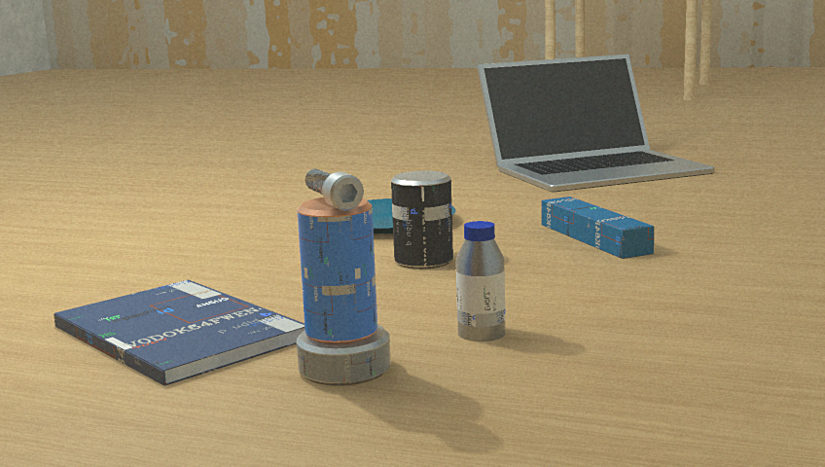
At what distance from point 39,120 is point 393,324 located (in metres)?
2.074

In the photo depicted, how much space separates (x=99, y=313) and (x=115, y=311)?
1.6cm

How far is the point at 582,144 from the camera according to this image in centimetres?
188.8

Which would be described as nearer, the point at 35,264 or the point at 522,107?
the point at 35,264

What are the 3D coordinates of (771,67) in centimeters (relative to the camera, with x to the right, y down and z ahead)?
(122.9, -56.8, 346.9)

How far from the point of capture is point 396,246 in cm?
125.1

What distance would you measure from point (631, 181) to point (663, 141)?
0.435m

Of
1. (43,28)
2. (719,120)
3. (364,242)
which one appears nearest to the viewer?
(364,242)

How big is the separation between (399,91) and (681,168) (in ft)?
5.089

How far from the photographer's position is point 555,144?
187.2cm

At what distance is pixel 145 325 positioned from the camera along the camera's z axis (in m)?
1.027

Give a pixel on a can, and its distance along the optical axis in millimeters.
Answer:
(422,219), 1221 millimeters

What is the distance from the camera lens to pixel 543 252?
1.294 metres

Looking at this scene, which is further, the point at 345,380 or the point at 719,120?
the point at 719,120

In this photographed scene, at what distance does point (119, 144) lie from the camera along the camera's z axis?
2319mm

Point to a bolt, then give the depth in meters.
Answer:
(336,188), 0.849 meters

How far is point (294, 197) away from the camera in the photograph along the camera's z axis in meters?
1.683

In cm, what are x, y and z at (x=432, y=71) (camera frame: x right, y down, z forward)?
(7.5, -60.7, 379.6)

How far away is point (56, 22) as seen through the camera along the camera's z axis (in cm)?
453.5
